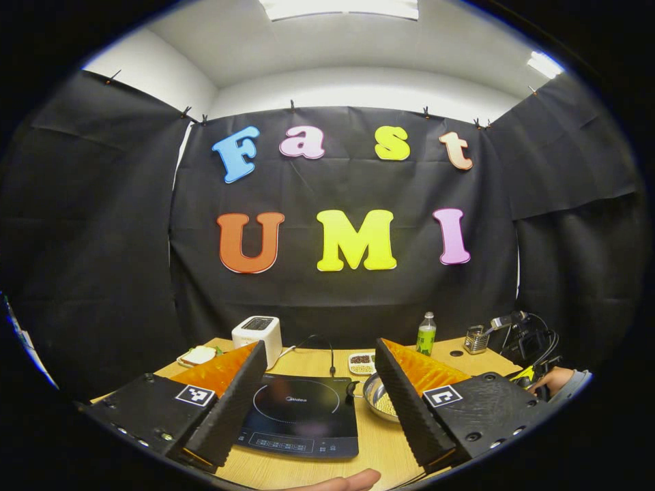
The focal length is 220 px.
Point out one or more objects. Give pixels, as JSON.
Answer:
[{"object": "pot", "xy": [374, 394]}, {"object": "cooktop", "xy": [301, 416]}]

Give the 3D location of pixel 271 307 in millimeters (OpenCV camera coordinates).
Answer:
(-233, 290, 850)

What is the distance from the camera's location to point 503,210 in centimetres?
81.3

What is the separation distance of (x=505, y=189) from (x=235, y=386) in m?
1.30

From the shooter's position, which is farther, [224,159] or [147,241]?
[224,159]

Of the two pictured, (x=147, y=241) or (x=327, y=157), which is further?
(x=327, y=157)

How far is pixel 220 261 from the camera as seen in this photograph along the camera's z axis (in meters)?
0.87

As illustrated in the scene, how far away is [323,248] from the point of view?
0.90m

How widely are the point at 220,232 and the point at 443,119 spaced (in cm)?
140.1

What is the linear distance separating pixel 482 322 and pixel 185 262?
4.468 ft

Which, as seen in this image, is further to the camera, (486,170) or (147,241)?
(486,170)

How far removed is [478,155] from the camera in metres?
0.88

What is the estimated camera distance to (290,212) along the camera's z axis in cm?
92.0

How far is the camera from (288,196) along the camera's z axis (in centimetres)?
92.9

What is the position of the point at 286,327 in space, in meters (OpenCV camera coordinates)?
(-0.171, 0.387, 0.836)

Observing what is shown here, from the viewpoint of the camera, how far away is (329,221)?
2.994 ft

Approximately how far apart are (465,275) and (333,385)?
731mm

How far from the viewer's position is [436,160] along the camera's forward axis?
909 millimetres
